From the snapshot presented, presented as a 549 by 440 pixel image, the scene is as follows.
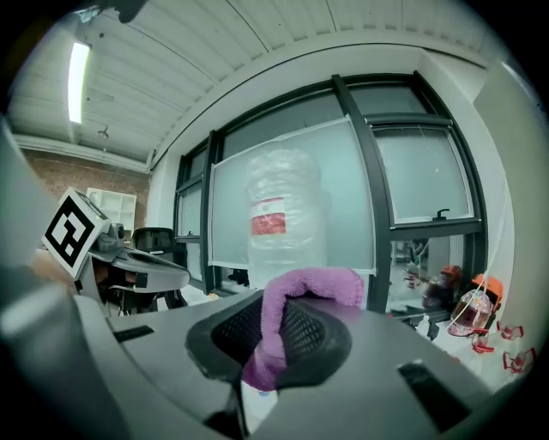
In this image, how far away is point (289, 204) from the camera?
33.7cm

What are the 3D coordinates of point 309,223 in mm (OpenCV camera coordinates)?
(92, -3, 337)

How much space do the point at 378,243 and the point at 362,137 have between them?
2.392 feet

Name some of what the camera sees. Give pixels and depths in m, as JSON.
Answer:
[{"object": "bottle", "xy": [286, 215], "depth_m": 0.336}]

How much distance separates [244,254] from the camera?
1.216 m

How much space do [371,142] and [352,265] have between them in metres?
0.864

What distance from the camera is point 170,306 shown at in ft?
2.404

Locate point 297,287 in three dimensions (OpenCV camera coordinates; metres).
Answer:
(0.015, 0.041, 0.079)

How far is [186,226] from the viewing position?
1.731m

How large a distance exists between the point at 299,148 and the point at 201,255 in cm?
153.6

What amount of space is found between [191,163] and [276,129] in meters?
1.736

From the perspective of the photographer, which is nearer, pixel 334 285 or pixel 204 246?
pixel 334 285

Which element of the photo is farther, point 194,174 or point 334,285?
point 194,174

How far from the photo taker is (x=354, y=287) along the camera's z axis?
0.068 meters

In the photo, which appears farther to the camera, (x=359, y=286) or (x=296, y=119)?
(x=296, y=119)

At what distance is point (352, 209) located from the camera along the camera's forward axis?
31.64 inches

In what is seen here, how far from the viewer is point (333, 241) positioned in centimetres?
85.4

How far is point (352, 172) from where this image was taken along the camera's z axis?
802mm
